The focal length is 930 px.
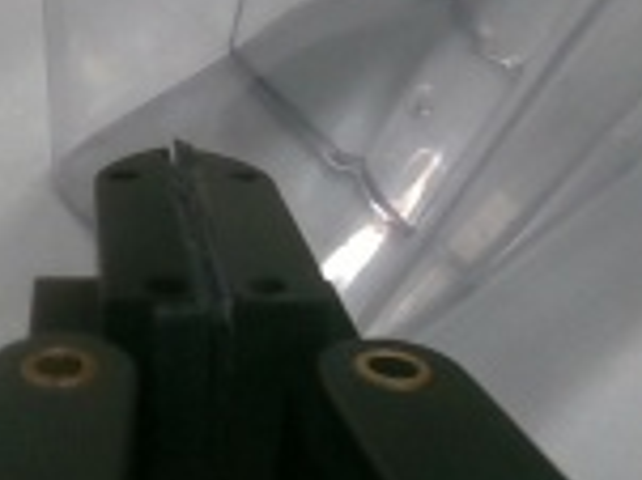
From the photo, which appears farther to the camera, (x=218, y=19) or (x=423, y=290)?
(x=218, y=19)

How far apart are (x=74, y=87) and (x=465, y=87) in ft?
0.231

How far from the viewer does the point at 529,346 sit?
15.3cm

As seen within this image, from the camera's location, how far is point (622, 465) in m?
0.147

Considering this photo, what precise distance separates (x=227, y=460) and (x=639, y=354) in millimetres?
89

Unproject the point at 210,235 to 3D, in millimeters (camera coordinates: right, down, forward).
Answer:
(-12, 0, 101)

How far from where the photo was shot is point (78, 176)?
0.494 feet

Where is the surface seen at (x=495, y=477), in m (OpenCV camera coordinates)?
(0.013, 0.018, 0.072)

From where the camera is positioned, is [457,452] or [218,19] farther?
[218,19]

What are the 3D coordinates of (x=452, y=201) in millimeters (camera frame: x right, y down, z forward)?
(21, -6, 164)

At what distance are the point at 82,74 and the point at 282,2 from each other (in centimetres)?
4.1

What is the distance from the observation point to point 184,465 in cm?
8.7

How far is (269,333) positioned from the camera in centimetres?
8.8

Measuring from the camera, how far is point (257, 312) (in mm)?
88

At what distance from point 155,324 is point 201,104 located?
0.085 meters

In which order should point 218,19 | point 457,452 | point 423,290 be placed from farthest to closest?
point 218,19 → point 423,290 → point 457,452

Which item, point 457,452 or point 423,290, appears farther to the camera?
point 423,290

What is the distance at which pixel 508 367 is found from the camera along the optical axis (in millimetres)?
150

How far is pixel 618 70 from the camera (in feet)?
0.614

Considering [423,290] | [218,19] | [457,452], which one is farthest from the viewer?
[218,19]

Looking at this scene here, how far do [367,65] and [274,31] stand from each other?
18mm

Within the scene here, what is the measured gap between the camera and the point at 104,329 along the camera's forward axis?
8.8 cm

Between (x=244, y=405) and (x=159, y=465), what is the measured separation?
0.010 m
